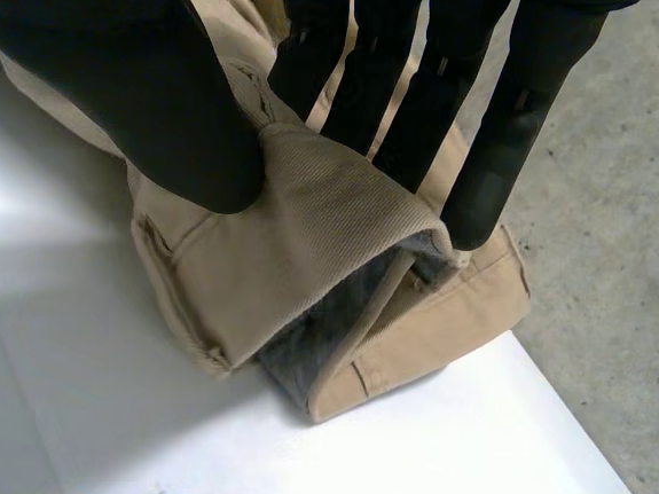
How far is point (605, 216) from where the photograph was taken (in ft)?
1.701

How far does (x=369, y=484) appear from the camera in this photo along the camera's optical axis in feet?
0.603

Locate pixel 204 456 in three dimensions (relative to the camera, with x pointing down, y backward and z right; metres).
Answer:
(0.065, -0.141, -0.039)

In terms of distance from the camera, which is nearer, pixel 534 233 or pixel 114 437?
pixel 114 437

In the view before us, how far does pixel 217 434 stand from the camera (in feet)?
0.487

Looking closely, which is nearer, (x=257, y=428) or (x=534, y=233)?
(x=257, y=428)

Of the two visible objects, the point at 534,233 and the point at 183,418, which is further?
the point at 534,233

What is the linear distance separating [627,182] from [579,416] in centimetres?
27.8

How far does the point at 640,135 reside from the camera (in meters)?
0.499

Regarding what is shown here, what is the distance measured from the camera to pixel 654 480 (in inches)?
20.11

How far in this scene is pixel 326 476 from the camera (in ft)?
0.557

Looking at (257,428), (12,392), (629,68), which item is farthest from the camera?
(629,68)

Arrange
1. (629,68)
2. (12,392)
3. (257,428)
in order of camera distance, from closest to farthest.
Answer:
(12,392) → (257,428) → (629,68)

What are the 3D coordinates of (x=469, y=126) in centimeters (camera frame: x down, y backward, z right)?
(-15.6, -58.2, 18.1)

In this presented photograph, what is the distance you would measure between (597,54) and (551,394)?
39.4 centimetres

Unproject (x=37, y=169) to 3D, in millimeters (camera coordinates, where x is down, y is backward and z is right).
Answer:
(-29, -163, -108)

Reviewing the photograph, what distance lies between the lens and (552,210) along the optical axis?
0.543m

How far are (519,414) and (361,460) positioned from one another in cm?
23.9

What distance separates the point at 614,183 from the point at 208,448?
53.6cm

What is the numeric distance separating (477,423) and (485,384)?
0.069 metres

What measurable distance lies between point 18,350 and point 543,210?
552 mm

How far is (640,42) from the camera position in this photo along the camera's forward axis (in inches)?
19.43

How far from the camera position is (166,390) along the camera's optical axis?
0.482ft
